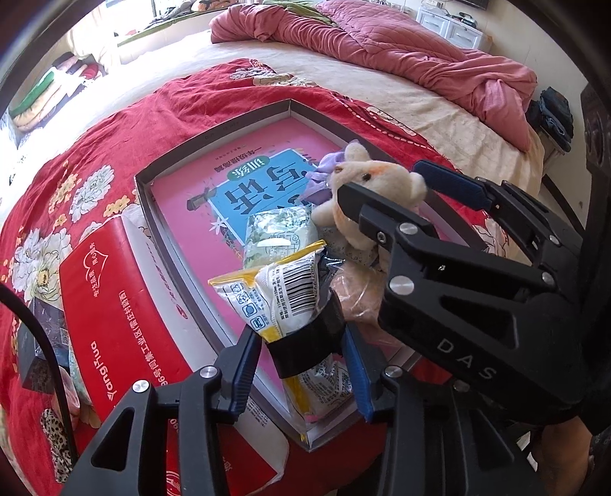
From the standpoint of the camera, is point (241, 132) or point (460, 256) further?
point (241, 132)

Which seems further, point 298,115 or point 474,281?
point 298,115

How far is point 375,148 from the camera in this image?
21.7cm

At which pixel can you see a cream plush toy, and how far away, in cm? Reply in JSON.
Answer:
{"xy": [382, 183], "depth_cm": 12.4}

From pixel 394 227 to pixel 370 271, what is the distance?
0.06 metres

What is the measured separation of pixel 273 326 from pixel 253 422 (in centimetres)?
4.9

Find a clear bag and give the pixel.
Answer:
[355,298]

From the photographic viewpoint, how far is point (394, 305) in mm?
64

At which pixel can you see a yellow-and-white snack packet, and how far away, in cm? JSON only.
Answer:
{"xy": [283, 298], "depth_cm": 10.9}

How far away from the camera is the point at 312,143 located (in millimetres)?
256

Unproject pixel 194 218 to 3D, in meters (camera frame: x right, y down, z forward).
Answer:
(-0.105, -0.047, 0.207)

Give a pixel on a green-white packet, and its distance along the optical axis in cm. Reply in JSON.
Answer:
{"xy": [279, 233], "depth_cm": 16.4}

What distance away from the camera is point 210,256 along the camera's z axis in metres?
0.19

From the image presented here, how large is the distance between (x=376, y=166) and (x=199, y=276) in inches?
6.27

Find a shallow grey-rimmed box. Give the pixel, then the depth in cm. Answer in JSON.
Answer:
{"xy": [214, 134], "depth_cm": 23.5}

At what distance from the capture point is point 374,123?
0.27 meters

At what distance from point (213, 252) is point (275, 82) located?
38.4 centimetres

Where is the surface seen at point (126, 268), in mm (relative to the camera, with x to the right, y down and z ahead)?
(-97, 1, 102)

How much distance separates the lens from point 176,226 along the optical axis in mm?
203

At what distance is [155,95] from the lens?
0.35 metres

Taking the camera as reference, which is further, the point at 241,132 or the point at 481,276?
the point at 241,132

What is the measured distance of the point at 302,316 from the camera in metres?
0.11

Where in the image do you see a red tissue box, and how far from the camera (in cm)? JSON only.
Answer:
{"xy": [115, 305], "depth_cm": 9.1}
